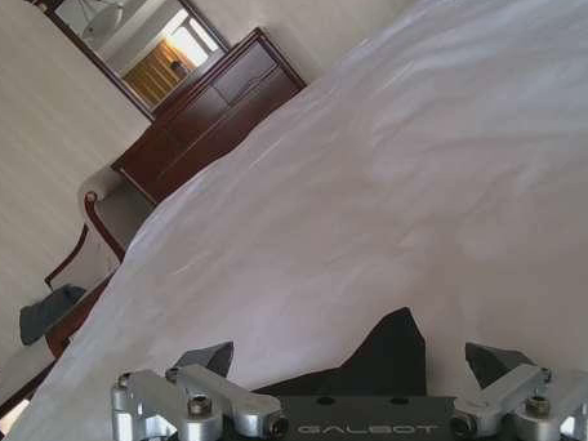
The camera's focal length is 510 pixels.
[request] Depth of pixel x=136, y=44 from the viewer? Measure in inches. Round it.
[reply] 125 in from the camera.
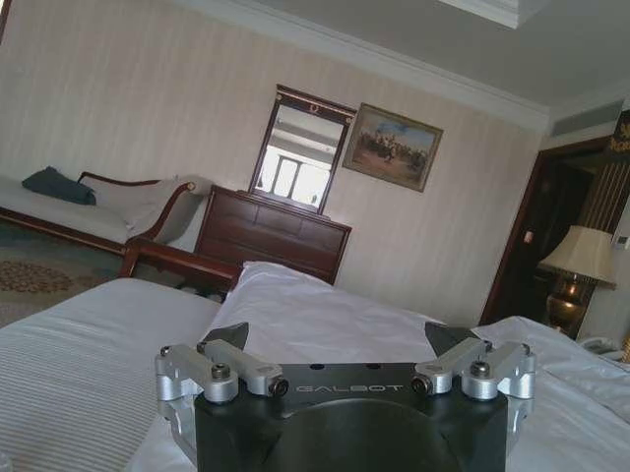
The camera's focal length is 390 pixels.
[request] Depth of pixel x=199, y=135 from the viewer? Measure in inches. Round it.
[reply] 135 in from the camera.
